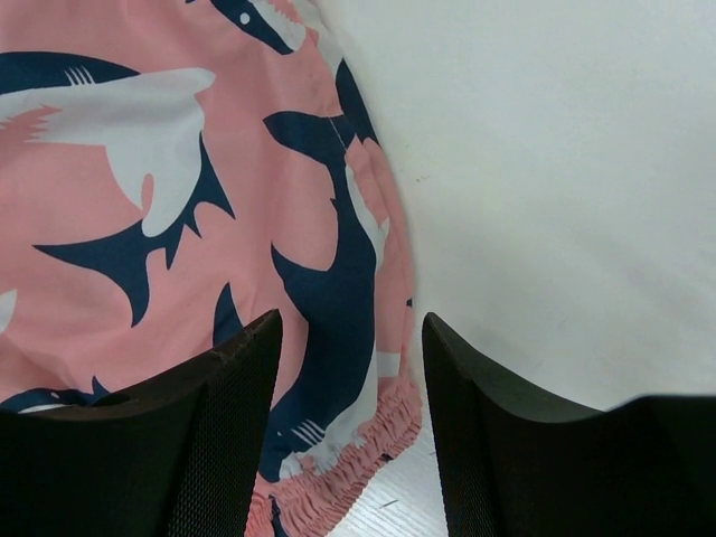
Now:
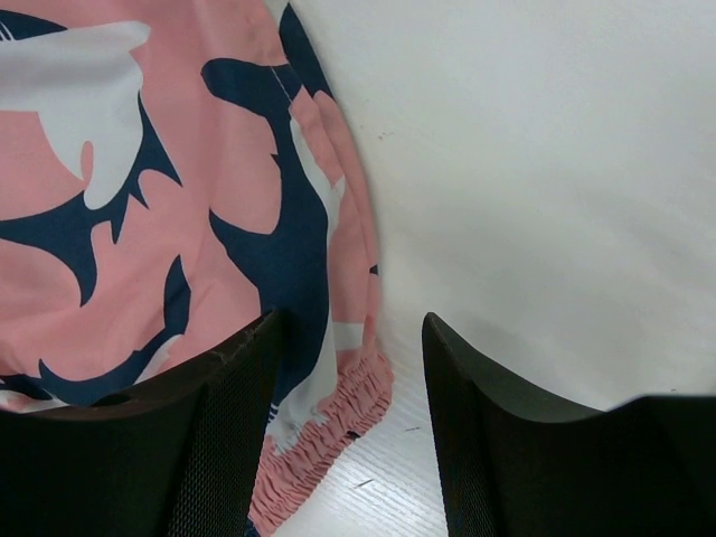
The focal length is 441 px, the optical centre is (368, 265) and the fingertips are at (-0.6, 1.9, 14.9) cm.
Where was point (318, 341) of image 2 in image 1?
[363, 370]
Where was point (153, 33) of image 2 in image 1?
[218, 79]
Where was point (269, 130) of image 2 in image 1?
[328, 176]
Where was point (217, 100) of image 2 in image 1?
[282, 147]
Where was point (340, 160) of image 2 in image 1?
[385, 202]
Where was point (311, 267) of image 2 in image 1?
[360, 302]
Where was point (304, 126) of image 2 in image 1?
[357, 172]
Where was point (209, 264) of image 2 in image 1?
[265, 296]
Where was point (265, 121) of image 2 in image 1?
[325, 168]
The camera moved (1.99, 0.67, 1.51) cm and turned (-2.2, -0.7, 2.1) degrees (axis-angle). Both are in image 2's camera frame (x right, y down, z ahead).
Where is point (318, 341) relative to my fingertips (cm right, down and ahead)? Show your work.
Match in image 1: (363, 370)
Lens distortion: small
Corrected for the turn = (363, 370) rotated by (2.2, 0.7, -2.1) degrees = (372, 352)
Shift in x = 372 - 318 = 54 px
Pixels from centre = 372 - 368 = 4 px
Depth = (focal length × move right - pixels from centre × move ahead) / shift = (441 × 1.99 - 4 × 1.51) / 54 = (877.59 - 6.04) / 54 = 871.55 / 54 = 16.1 cm
Right of the camera = (x - centre x) × depth / focal length = (318 - 368) × 16.1 / 441 = -1.8 cm
Down from the camera = (y - centre y) × depth / focal length = (341 - 265) × 16.1 / 441 = 2.8 cm
From the fingertips = (right, down, depth) - fingertips = (-1.8, 2.8, 16.1) - (-0.6, 1.9, 14.9) = (-1.2, 0.9, 1.2) cm
If I closed now, would that point be between the fingertips? maybe
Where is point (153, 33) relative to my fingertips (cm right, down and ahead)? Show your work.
Match in image 1: (218, 79)
Lens distortion: small
Corrected for the turn = (218, 79) rotated by (2.2, 0.7, -2.1) degrees = (214, 65)
Shift in x = 214 - 153 = 61 px
Pixels from centre = 214 - 368 = -154 px
Depth = (focal length × move right - pixels from centre × move ahead) / shift = (441 × 1.99 - (-154) × 1.51) / 61 = (877.59 - (-232.54)) / 61 = 1110.13 / 61 = 18.2 cm
Right of the camera ≈ -9.0 cm
Down from the camera ≈ -9.7 cm
From the fingertips = (right, down, depth) - fingertips = (-9.0, -9.7, 18.2) - (-0.6, 1.9, 14.9) = (-8.4, -11.6, 3.3) cm
If I closed now, would that point be between the fingertips? no
